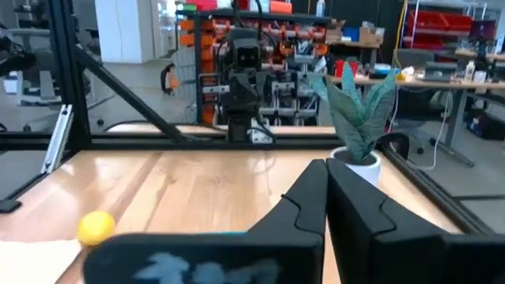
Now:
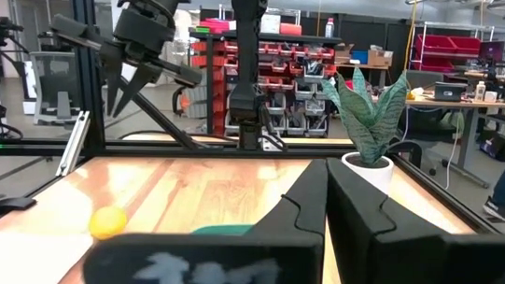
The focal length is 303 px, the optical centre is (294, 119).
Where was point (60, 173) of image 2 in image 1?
[45, 170]
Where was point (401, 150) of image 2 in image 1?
[389, 140]
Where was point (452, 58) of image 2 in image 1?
[443, 35]
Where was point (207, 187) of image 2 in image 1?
[196, 183]
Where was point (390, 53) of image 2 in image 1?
[382, 31]
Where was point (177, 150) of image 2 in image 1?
[165, 143]
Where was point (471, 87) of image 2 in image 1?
[461, 67]
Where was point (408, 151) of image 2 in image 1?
[396, 141]
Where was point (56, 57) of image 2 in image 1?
[35, 34]
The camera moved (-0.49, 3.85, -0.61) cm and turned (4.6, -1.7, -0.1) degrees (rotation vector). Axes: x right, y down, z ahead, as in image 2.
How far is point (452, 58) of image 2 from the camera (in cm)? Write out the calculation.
In image 1: (443, 35)
Lens distortion: small
Corrected for the turn = (443, 35) rotated by (-4.6, 1.7, 0.1) degrees = (452, 60)
Shift in y = 60 - 58 = 2 px, too small to triangulate
Depth ≈ 444.8 cm
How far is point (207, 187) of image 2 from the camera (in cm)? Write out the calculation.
In image 1: (196, 183)
Lens distortion: small
Corrected for the turn = (196, 183) rotated by (-4.6, 1.7, 0.1) degrees = (204, 208)
Shift in y = 208 - 187 = 21 px
Pixels from centre = 208 - 119 = 89 px
Depth = (focal length × move down - pixels from centre × move ahead) / shift = (303 × 3.85 - 89 × (-0.61)) / 21 = (1166.55 - (-54.29)) / 21 = 1220.84 / 21 = 58.1 cm
